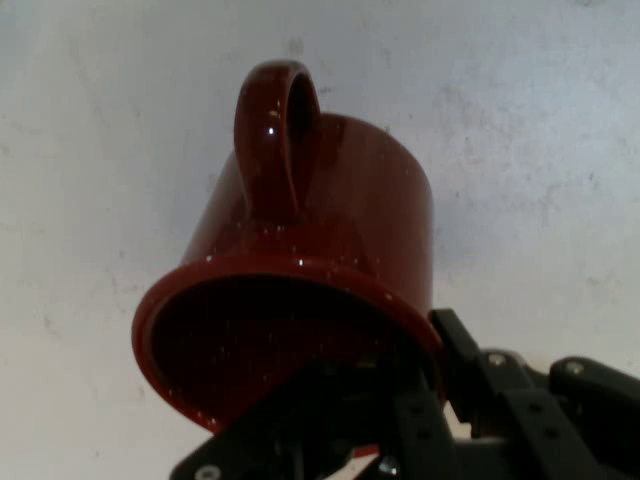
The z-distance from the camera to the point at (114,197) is 31.4cm.
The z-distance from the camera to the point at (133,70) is 31.2cm.
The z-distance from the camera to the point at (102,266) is 31.6cm.
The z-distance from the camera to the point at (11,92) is 32.8cm.
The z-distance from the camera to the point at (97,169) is 31.7cm.
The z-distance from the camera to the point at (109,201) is 31.5cm.
